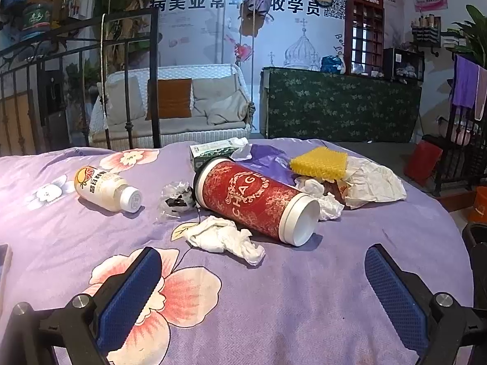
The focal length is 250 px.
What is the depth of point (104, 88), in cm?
92.4
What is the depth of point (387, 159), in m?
2.184
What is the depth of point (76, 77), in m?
1.915
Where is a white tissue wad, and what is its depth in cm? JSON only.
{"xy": [371, 183], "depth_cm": 40.8}
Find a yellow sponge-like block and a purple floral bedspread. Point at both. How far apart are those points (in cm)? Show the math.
Yellow sponge-like block: pixel (324, 162), depth ≈ 41.3 cm
Purple floral bedspread: pixel (289, 345), depth ≈ 16.8 cm
Offset across the image ≈ 17.5 cm
Depth offset = 41.3 - 16.8 = 24.5 cm
Total distance = √(offset across the image² + depth offset²) = √(17.5² + 24.5²) = 30.1 cm
